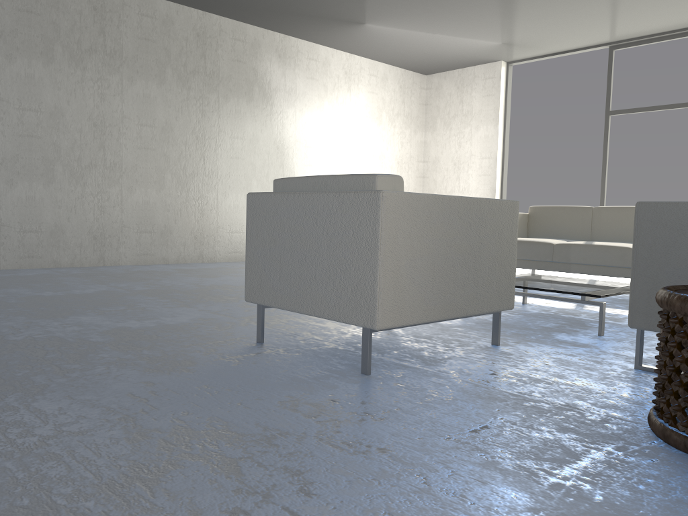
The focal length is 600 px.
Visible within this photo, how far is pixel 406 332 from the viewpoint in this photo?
8.78 feet

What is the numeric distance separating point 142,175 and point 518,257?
347 centimetres

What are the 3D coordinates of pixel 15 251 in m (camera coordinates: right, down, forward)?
(-2.70, -0.05, 4.90)

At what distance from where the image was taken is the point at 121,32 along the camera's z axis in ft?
17.6

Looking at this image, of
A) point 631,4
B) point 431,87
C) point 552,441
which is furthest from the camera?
point 431,87

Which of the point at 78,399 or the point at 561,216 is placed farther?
the point at 561,216

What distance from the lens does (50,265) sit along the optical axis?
5.09m

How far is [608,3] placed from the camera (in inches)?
211

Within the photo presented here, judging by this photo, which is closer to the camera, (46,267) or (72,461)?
(72,461)

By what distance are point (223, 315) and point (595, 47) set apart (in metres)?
5.65

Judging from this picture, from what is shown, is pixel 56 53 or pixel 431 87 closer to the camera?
pixel 56 53

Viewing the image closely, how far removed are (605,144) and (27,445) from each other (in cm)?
666

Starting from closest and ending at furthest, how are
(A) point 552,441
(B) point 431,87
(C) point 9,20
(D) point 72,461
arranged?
(D) point 72,461, (A) point 552,441, (C) point 9,20, (B) point 431,87

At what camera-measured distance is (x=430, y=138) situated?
823 centimetres

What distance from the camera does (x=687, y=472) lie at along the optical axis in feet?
4.05

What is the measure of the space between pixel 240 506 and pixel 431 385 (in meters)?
0.90

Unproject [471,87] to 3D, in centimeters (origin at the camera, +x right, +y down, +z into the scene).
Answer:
(166, -220, 771)

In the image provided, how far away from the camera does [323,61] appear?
698cm

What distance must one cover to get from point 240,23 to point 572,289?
4.72m

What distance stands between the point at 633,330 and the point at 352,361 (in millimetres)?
1598

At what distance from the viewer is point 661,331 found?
1484mm

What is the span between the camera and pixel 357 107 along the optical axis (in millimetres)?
7407

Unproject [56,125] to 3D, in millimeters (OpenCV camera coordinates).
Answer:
(-2436, -1123, 5042)
